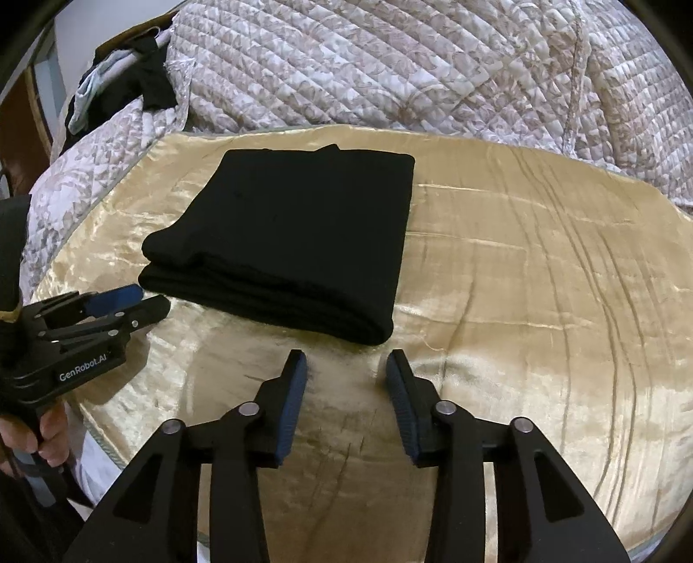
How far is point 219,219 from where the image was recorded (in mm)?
178

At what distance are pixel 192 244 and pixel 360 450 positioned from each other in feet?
0.510

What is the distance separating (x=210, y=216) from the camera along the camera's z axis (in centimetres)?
18.4

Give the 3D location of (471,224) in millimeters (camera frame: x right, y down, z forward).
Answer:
(97, -51, 183)

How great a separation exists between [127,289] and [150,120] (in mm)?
474

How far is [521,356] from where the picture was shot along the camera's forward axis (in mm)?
111

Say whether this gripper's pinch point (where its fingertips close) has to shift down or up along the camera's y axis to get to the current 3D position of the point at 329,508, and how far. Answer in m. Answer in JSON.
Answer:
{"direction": "down", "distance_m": 0.052}

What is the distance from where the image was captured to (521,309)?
0.130 metres

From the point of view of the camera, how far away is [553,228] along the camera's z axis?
17.3 cm

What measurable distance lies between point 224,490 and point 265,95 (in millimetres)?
540

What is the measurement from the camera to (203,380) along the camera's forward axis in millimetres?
126

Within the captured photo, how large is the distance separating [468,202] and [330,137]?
0.759ft

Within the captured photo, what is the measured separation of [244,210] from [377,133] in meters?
0.256

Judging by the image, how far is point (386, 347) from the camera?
0.419 ft

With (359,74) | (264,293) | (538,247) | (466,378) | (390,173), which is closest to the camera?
(466,378)

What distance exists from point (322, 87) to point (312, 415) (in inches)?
18.37

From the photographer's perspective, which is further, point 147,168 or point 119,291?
point 147,168

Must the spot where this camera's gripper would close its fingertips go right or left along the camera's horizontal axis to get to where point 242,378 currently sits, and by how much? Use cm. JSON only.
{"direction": "left", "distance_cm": 5.4}

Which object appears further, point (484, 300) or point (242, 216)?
point (242, 216)

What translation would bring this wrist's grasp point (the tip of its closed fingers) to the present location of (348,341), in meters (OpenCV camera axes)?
(0.001, -0.011, 0.003)

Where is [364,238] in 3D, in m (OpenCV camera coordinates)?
(0.012, -0.031, 0.155)

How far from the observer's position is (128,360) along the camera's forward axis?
13.8 centimetres

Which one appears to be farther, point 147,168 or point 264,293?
point 147,168

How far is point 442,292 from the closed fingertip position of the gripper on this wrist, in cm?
6.8

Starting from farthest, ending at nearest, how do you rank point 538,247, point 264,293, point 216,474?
point 538,247, point 264,293, point 216,474

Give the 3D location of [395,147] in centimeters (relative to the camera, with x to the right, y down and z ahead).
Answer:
(6.3, -17.8, 29.5)

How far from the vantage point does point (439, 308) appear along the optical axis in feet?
0.459
